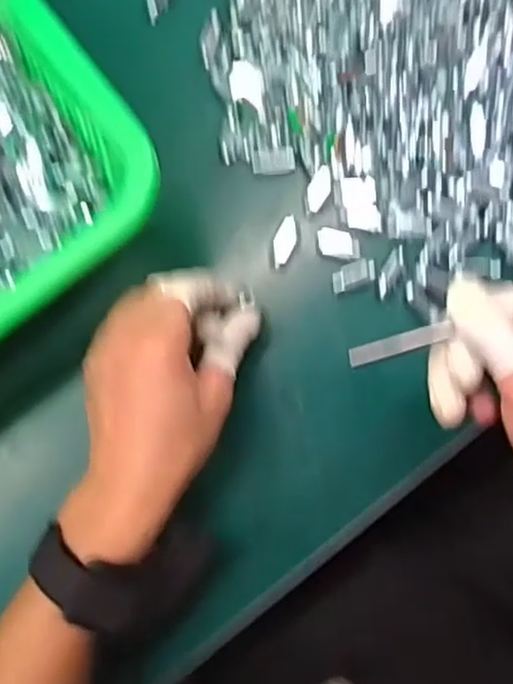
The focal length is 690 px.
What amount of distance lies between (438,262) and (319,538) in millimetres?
187

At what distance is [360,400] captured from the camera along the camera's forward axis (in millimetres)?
427

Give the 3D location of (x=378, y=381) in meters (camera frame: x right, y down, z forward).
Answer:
(0.075, 0.024, 0.421)

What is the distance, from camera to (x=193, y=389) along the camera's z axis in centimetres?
36.5

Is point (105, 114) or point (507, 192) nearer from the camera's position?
point (105, 114)

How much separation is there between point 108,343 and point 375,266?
168 mm

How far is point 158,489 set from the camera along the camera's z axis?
35.6 centimetres

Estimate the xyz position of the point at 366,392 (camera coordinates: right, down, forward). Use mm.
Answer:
(68, 31, 424)

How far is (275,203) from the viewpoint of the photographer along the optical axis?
0.440 metres

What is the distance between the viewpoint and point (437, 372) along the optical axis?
331 millimetres

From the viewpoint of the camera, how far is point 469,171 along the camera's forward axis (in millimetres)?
412

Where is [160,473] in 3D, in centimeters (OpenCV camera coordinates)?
(-4.9, 6.7, 35.6)

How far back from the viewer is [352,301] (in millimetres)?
430

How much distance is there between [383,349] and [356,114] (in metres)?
0.171

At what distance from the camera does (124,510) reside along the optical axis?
354 mm

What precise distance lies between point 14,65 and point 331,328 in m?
0.245

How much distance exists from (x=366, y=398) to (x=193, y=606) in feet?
0.558

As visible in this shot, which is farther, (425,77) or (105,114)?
(425,77)

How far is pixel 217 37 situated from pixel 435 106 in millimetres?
146

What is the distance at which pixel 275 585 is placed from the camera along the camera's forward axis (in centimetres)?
43.1
